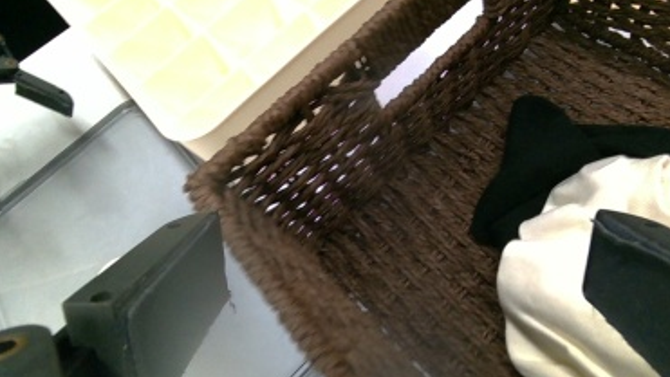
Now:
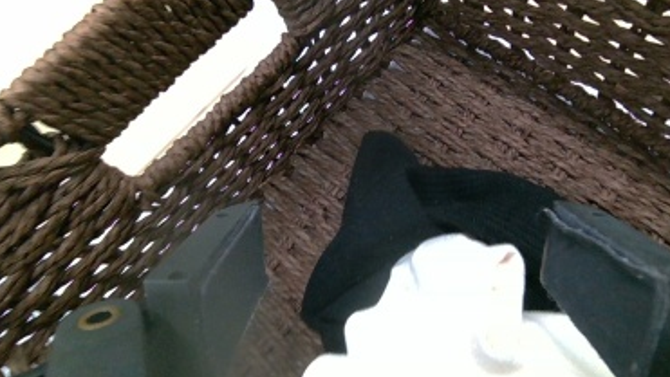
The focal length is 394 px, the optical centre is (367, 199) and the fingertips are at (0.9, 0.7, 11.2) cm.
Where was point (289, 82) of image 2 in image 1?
[473, 53]
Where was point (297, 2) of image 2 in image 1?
out of view
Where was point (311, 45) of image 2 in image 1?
[491, 27]
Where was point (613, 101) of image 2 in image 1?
out of view
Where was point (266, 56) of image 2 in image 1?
[466, 32]
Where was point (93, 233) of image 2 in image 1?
[352, 146]
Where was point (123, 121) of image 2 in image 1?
[396, 64]
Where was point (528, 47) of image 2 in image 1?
[647, 36]
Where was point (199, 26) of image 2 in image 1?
[450, 3]
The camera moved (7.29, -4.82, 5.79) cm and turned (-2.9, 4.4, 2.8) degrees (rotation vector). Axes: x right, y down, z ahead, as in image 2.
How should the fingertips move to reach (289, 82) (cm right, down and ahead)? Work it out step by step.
In image 1: (473, 53)
Lens distortion: small
Corrected for the turn = (473, 53) rotated by (2.9, -4.4, -2.8) degrees = (435, 28)
Shift in x = 435 - 289 = 146 px
Pixels from centre = 435 - 367 = 68 px
Depth = (focal length × move right - pixels from centre × move ahead) / shift = (394 × 7.29 - 68 × 5.79) / 146 = (2872.26 - 393.72) / 146 = 2478.54 / 146 = 17.0 cm
Right of the camera = (x - centre x) × depth / focal length = (289 - 367) × 17.0 / 394 = -3.4 cm
Down from the camera = (y - centre y) × depth / focal length = (82 - 199) × 17.0 / 394 = -5.0 cm
Offset = (right, down, depth) - fingertips = (-3.4, -5.0, 17.0) - (0.9, 0.7, 11.2) = (-4.3, -5.7, 5.8) cm
Between the fingers? no
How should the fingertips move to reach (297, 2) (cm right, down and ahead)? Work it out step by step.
In image 1: out of view, so can't triangulate
Estimated depth ≈ 14.5 cm
Right of the camera = (x - centre x) × depth / focal length = (297 - 367) × 14.5 / 394 = -2.6 cm
Down from the camera = (y - centre y) × depth / focal length = (2 - 199) × 14.5 / 394 = -7.2 cm
Offset = (right, down, depth) - fingertips = (-2.6, -7.2, 14.5) - (0.9, 0.7, 11.2) = (-3.5, -7.9, 3.3) cm
Between the fingers? no
